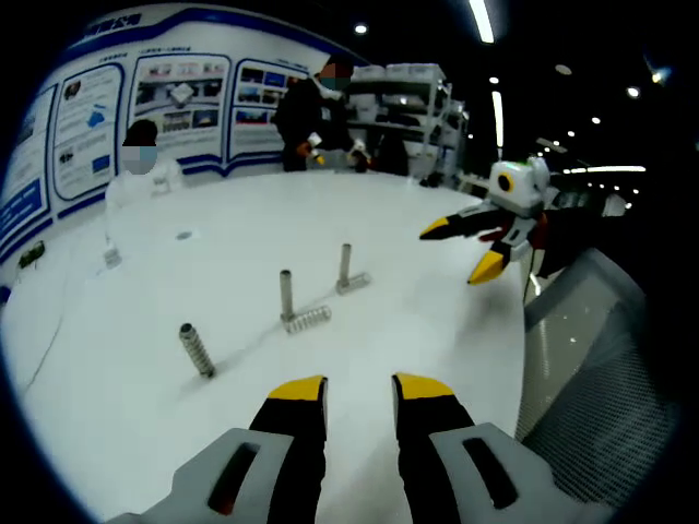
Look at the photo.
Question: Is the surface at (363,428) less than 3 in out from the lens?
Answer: no

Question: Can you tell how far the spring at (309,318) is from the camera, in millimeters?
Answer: 237 mm

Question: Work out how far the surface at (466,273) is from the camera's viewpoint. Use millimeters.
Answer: 386 mm

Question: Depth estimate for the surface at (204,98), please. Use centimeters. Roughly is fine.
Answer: 128 cm

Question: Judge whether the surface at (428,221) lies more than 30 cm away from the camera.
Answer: yes

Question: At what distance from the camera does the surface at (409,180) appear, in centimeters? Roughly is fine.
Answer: 153 cm

